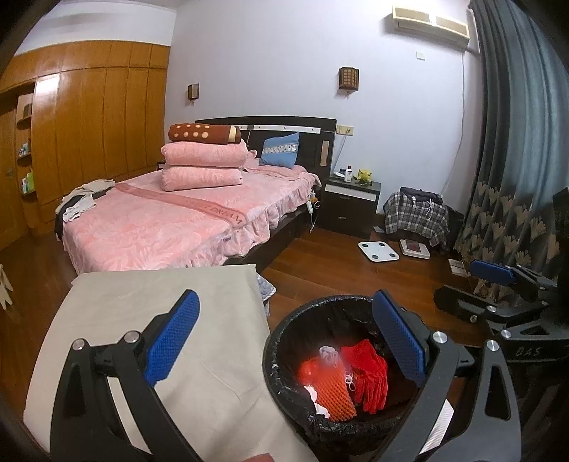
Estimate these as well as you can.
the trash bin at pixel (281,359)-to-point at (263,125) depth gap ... 1.9 metres
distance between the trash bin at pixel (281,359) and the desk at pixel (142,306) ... 0.3 metres
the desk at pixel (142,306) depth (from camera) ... 0.4 metres
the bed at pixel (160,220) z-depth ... 0.9 metres
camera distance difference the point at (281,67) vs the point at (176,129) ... 0.7 metres
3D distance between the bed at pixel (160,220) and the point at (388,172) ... 1.9 metres
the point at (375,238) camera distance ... 1.9 metres
